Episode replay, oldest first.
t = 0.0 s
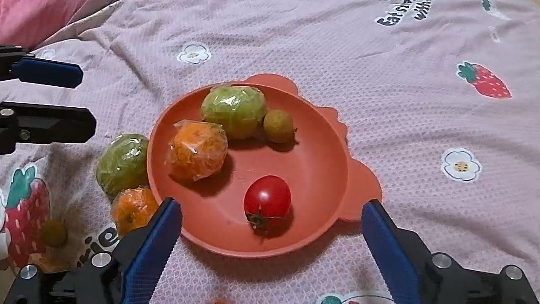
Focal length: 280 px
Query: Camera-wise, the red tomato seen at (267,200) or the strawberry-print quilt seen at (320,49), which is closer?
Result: The red tomato
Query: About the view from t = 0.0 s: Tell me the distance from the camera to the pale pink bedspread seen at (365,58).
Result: 26.9 cm
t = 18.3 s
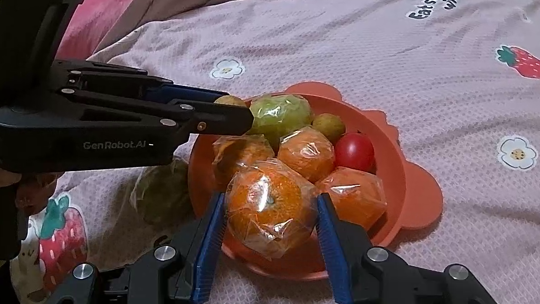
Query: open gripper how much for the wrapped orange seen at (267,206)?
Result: 3.9 cm
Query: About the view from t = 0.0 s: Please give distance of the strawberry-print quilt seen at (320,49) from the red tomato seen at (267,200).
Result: 18.2 cm
